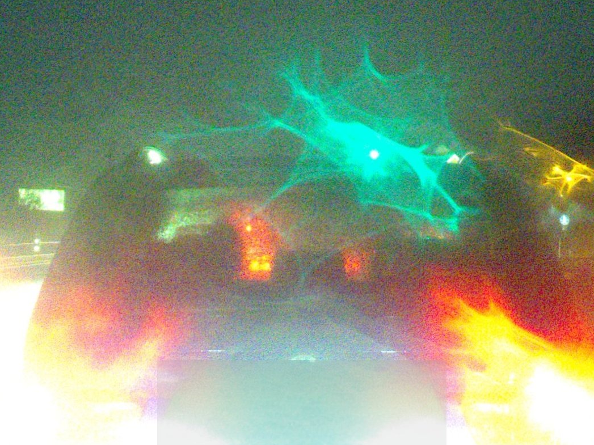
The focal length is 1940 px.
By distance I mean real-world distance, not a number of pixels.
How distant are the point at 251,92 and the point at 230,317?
2.08ft

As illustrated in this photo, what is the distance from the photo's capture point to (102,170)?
219 inches

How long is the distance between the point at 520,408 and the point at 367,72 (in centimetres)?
100

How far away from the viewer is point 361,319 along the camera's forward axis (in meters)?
5.29

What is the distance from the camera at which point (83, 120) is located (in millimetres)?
5502

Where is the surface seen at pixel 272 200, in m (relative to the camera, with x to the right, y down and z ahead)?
(-0.07, -0.06, 5.52)

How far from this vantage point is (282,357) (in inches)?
208

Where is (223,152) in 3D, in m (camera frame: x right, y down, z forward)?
(-0.20, -0.19, 5.38)

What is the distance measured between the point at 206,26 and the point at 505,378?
125 centimetres

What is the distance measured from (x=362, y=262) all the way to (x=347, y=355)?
0.26 meters

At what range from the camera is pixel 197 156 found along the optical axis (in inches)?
216

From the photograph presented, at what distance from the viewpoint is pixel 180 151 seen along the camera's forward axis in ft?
17.5

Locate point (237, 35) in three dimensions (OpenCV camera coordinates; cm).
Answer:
(-16, -50, 529)

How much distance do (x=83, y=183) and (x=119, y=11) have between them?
0.52 m

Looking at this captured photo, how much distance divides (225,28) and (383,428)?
1180 millimetres

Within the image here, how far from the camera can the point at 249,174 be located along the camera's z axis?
5.51m

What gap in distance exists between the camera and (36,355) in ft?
17.8

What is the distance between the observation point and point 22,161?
5381mm
